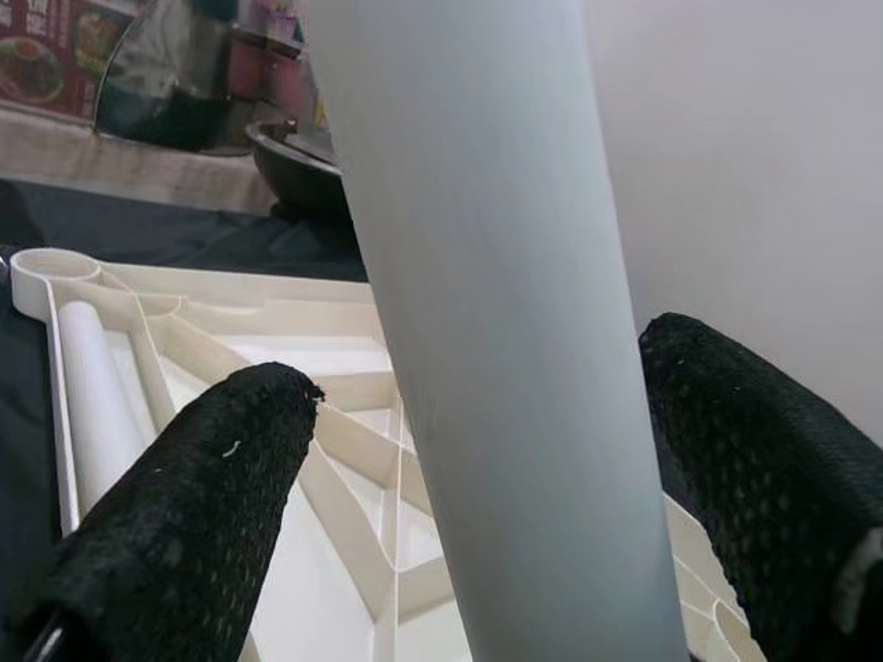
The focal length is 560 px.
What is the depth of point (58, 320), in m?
0.368
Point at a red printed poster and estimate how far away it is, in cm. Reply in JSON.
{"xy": [48, 55], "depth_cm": 79.4}
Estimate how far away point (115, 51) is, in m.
0.821
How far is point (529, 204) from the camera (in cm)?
6.8
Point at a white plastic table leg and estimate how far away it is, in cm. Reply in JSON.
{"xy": [482, 317], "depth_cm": 7.0}
